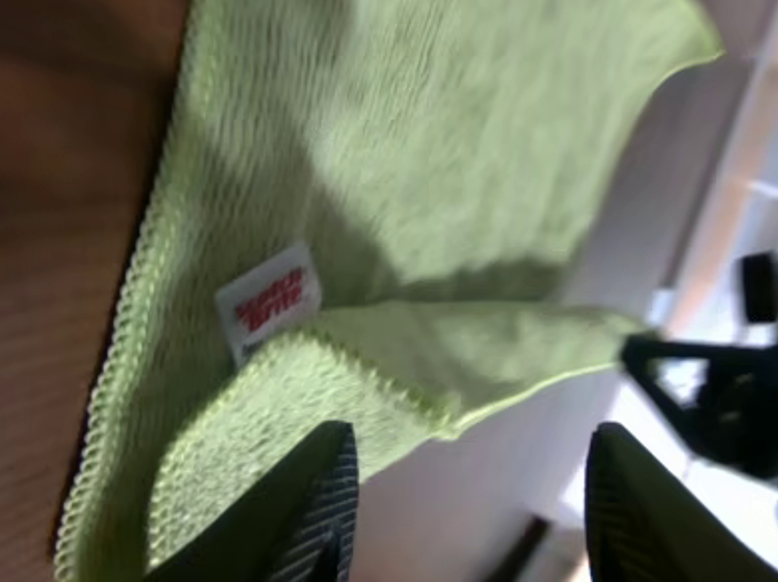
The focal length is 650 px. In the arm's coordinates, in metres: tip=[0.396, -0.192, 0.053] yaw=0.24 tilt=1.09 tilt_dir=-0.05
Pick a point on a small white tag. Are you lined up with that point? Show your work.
Small white tag: pixel (272, 295)
Spot straight below the gripper: (169, 304)
Error right in the picture: about 0.020 m
Error up in the picture: about -0.014 m
Picture right, in the arm's axes = (cos(yaw), sin(yaw)) = (cos(0.24), sin(0.24)) = (0.971, 0.238)
Picture up, in the arm's axes = (-sin(yaw), cos(yaw)) = (-0.238, 0.971)
Move = error right * picture right + error up * picture up = 0.020 * (0.971, 0.238) + (-0.014) * (-0.238, 0.971) = (0.023, -0.009) m
Target = tip + move = (0.396, -0.192) + (0.023, -0.009) = (0.419, -0.201) m
Distance to move = sqrt(0.023^2 + (-0.009)^2) = 0.025 m
Lined up (within 0.02 m)? 0.025 >= 0.02, so no
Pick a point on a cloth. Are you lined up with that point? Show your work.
Cloth: pixel (445, 24)
Spot straight below the gripper: (169, 304)
Error right in the picture: about 0.097 m
Error up in the picture: about 0.016 m
Picture right, in the arm's axes = (cos(yaw), sin(yaw)) = (cos(0.24), sin(0.24)) = (0.971, 0.238)
Picture up, in the arm's axes = (-sin(yaw), cos(yaw)) = (-0.238, 0.971)
Move = error right * picture right + error up * picture up = 0.097 * (0.971, 0.238) + 0.016 * (-0.238, 0.971) = (0.090, 0.039) m
Target = tip + move = (0.396, -0.192) + (0.090, 0.039) = (0.486, -0.153) m
Distance to move = sqrt(0.090^2 + 0.039^2) = 0.098 m
Lined up (within 0.02 m)? 0.098 >= 0.02, so no
